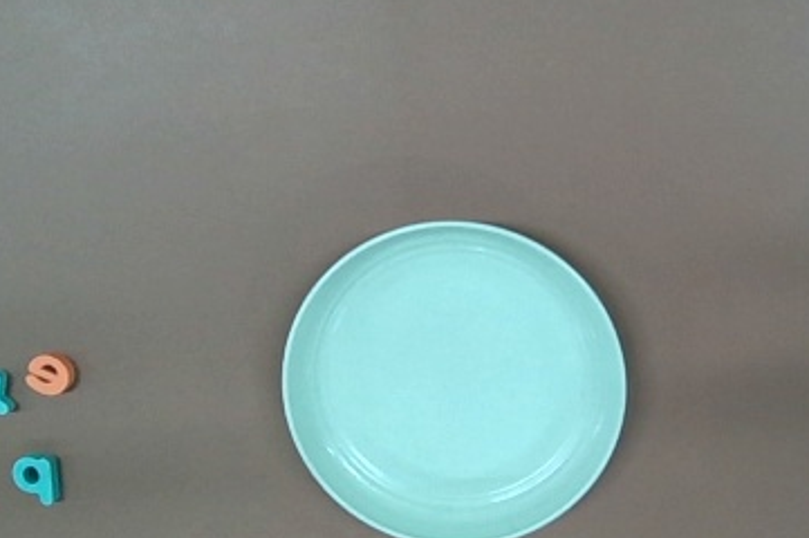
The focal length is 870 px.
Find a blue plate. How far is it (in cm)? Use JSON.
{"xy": [456, 375], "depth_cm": 52.2}
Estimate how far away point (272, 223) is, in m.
0.51
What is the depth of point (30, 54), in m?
0.48
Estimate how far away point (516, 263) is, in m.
0.50
